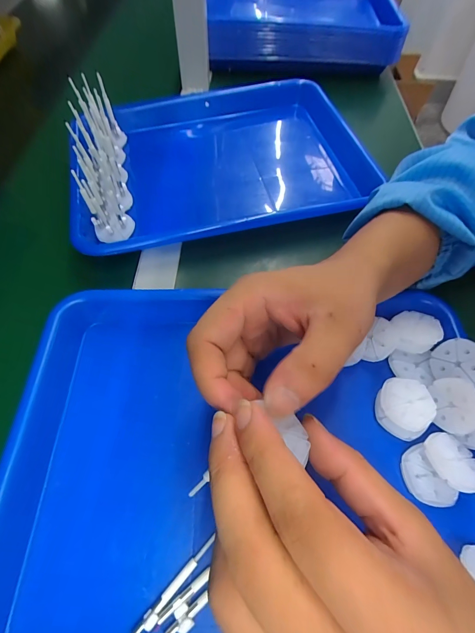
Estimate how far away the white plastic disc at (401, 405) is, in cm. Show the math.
Opposite edges: (405, 379), (405, 441)
Actual size ≈ 4.6 cm
Size in pixels = 441 - 379 = 62 px
Focal length ≈ 320 px
Distance = focal length × actual size / size in pixels = 320 × 4.6 / 62 = 23.7 cm
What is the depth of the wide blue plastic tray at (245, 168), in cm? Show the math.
Opposite edges: (69, 226), (379, 168)
Actual size ≈ 38.1 cm
Size in pixels = √((379 - 69)² + (226 - 168)²) = 315 px
Distance = focal length × actual size / size in pixels = 320 × 38.1 / 315 = 38.7 cm
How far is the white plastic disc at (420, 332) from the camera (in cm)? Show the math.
Opposite edges: (394, 331), (443, 331)
Actual size ≈ 4.0 cm
Size in pixels = 443 - 394 = 49 px
Distance = focal length × actual size / size in pixels = 320 × 4.0 / 49 = 26.1 cm
